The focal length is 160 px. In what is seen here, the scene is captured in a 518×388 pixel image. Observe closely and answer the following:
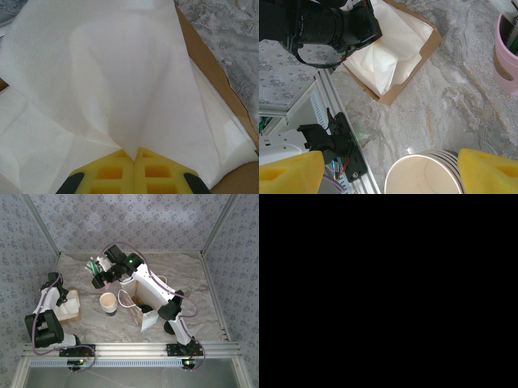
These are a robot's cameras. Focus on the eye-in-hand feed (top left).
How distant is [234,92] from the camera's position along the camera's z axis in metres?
0.129

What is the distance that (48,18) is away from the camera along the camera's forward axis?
0.114 m

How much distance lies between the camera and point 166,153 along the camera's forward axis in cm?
13.6

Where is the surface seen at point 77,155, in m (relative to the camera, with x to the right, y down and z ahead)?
(-0.047, 0.050, 0.135)

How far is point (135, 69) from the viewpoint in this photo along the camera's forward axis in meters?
0.131

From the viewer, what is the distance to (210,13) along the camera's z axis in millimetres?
176

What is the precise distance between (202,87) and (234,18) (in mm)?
101

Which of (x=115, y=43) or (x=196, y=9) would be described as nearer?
(x=115, y=43)

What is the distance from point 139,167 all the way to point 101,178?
0.017 m

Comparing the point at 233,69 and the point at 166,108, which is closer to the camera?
the point at 166,108

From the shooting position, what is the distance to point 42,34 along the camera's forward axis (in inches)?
4.45

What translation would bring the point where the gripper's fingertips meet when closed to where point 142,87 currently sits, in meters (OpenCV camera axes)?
(0.008, -0.043, 0.040)

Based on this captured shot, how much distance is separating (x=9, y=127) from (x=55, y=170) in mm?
55

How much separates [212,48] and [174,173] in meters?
0.161

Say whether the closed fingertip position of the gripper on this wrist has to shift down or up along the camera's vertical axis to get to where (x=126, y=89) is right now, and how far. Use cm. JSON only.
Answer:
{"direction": "up", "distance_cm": 4.2}

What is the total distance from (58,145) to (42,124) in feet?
0.076

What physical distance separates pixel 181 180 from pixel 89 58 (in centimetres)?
10.5

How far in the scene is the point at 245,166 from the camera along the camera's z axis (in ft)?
0.488

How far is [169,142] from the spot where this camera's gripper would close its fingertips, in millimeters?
54

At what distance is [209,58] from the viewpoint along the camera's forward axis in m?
0.127

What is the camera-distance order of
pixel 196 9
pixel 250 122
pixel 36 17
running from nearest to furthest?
pixel 36 17
pixel 250 122
pixel 196 9

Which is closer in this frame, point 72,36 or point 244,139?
point 72,36

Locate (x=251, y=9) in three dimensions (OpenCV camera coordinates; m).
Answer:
(0.137, -0.100, 0.179)

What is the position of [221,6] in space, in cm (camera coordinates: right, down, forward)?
(10.1, -10.2, 17.7)

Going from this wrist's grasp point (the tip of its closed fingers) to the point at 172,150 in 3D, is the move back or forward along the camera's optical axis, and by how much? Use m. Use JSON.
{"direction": "forward", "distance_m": 0.044}

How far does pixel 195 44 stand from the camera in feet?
0.426

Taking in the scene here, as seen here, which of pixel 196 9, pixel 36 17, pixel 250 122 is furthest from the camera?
pixel 196 9
